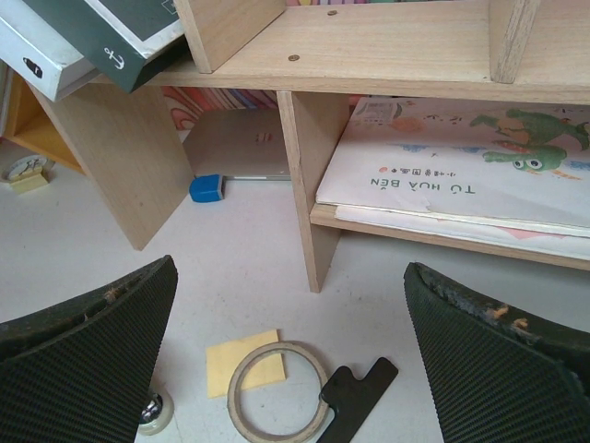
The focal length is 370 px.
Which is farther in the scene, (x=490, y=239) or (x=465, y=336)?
(x=490, y=239)

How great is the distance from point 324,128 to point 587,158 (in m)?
0.223

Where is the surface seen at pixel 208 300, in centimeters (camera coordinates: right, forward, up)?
(-9.9, 42.3, -8.7)

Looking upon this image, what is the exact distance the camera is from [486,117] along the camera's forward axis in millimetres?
366

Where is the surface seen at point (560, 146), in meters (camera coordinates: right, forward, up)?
(0.234, 0.318, 0.070)

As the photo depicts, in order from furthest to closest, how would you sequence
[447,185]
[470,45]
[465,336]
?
[447,185] > [470,45] > [465,336]

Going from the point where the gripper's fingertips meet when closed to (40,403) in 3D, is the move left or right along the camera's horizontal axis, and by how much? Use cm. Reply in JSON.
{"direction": "left", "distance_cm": 4.8}

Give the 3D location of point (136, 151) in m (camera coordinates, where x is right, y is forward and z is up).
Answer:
(-0.196, 0.453, 0.092)

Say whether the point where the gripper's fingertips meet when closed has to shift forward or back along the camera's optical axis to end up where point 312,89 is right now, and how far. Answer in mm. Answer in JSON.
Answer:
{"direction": "forward", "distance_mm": 87}

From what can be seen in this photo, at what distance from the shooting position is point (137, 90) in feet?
1.422

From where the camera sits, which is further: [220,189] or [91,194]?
[91,194]

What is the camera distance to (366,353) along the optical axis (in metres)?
0.356

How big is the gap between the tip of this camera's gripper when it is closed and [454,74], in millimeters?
152

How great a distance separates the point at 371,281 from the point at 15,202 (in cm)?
60.1

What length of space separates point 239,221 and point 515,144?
1.112 ft

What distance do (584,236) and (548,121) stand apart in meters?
0.145

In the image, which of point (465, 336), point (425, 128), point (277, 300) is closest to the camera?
point (465, 336)

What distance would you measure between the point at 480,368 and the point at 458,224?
21.4cm

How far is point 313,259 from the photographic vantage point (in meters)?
0.369

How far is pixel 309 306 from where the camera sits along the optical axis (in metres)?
0.401

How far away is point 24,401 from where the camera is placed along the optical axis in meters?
0.067

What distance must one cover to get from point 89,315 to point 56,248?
51.7 cm

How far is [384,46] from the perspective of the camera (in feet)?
0.816

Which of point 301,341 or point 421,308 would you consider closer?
point 421,308

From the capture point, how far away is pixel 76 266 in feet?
1.603

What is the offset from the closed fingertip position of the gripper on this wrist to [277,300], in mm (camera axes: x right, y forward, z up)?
(-18, 262, -67)

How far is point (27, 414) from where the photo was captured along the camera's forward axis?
0.069 m
